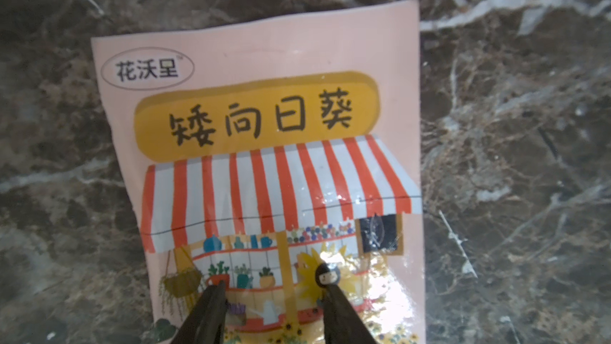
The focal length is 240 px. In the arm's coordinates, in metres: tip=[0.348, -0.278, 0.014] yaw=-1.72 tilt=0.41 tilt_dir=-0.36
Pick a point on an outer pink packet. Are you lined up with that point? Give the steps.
Outer pink packet: at (237, 220)
Spot straight below the gripper: (271, 299)
Error right in the picture ≈ -0.013 m
Error up in the picture ≈ 0.030 m
Picture right, in the arm's axes = (cos(yaw), sin(yaw)) = (cos(-1.72), sin(-1.72)) = (-0.149, -0.989)
Picture up, in the arm's axes = (-sin(yaw), cos(yaw)) = (0.989, -0.149)
Move = error right × picture right + error up × picture up = -0.013 × (-0.149, -0.989) + 0.030 × (0.989, -0.149) = (0.032, 0.008) m
Target = tip + move = (0.348, -0.278) + (0.032, 0.008) = (0.380, -0.270) m
Length of the move = √(0.032² + 0.008²) = 0.033 m
Lined up (within 0.02 m)? 0.033 ≥ 0.02, so no
